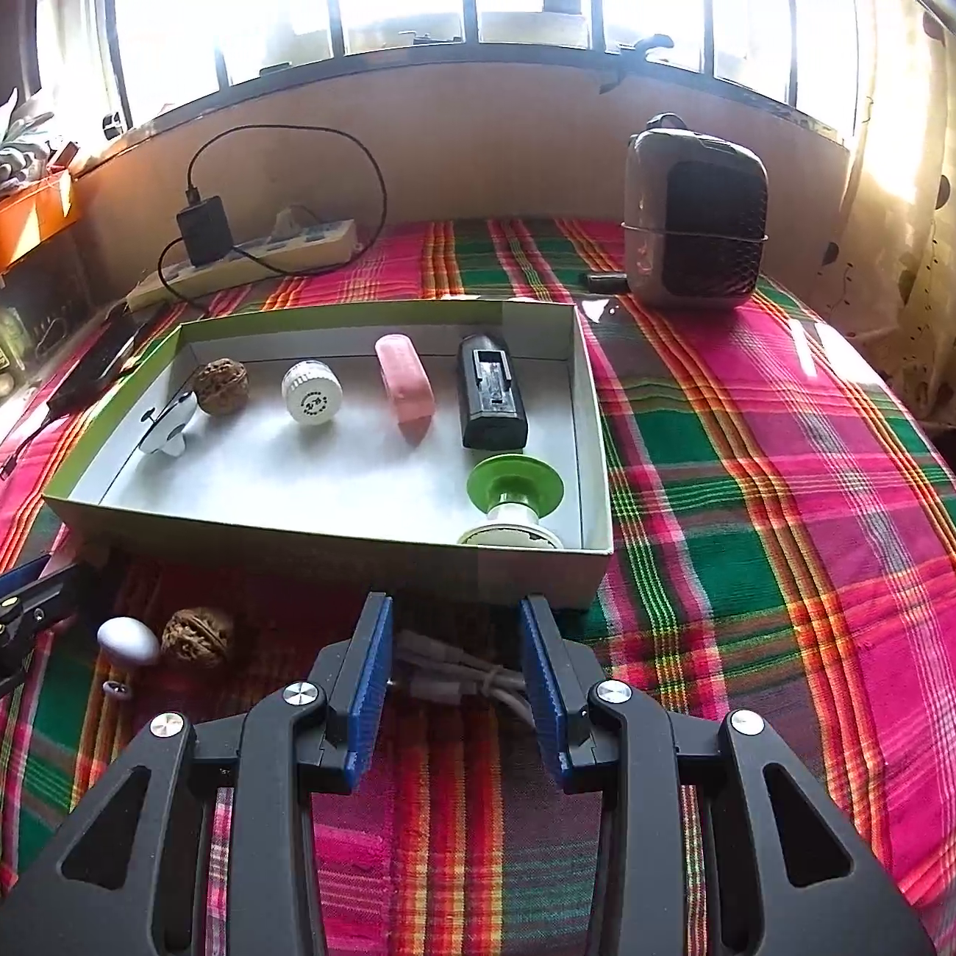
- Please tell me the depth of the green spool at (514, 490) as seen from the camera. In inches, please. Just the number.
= 6.0
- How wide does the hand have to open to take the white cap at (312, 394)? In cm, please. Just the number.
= 2.7
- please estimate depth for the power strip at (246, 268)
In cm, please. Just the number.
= 36.1
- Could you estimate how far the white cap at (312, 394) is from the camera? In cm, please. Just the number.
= 19.8
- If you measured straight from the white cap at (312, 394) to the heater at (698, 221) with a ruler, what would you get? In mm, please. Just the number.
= 259
